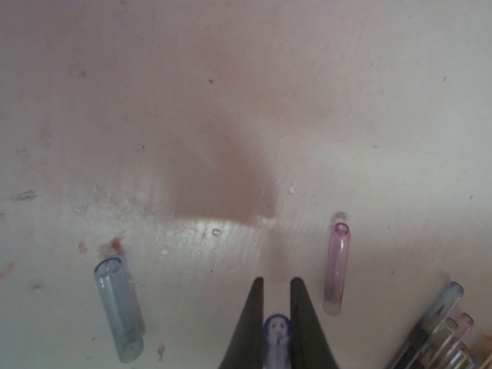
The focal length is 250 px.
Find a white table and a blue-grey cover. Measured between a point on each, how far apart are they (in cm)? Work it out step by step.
White table: pixel (343, 46), depth ≈ 9.6 cm
Blue-grey cover: pixel (119, 308), depth ≈ 11.2 cm
Difference across the image ≈ 14.0 cm
Depth difference = 11.2 - 9.6 = 1.6 cm
Total distance = √(difference across the image² + depth difference²) = √(14.0² + 1.6²) = 14.1 cm
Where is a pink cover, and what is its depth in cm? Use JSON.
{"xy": [335, 264], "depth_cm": 13.1}
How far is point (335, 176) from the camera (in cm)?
11.4
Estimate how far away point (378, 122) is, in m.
0.11
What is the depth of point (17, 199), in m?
0.09
